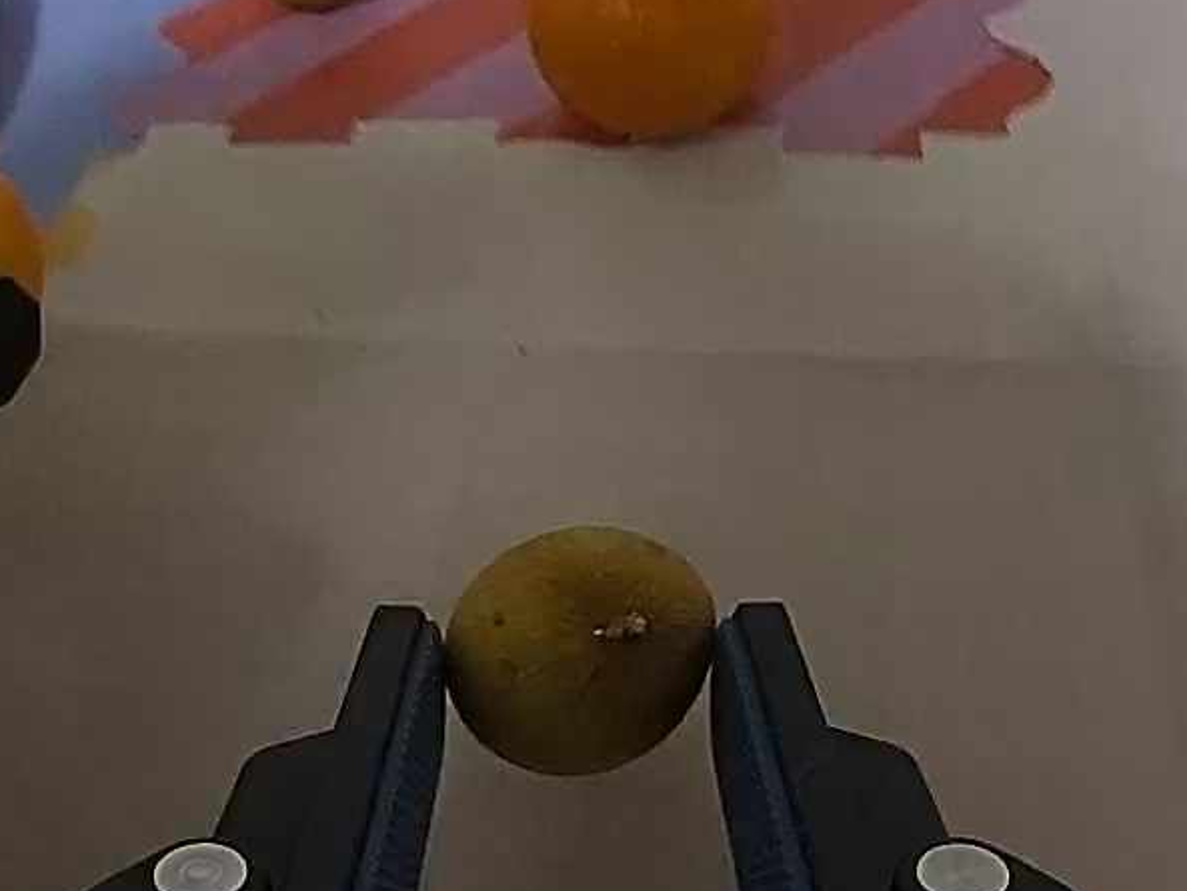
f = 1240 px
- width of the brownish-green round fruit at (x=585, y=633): 2.5 centimeters
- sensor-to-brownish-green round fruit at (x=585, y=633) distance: 11.5 centimeters
